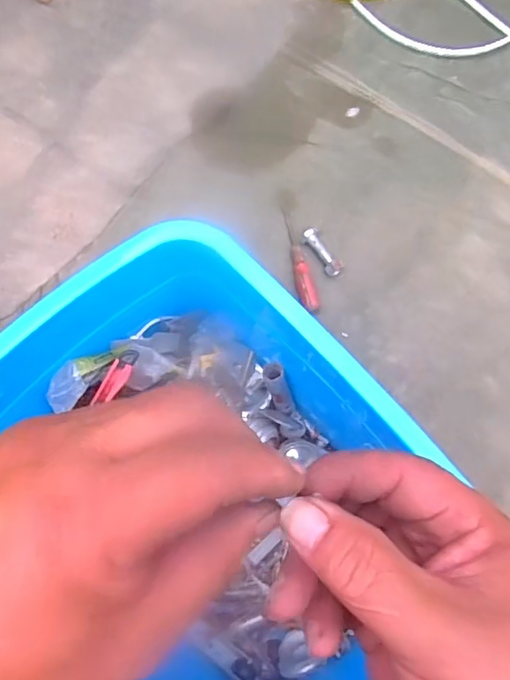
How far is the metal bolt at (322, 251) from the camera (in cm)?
63.9
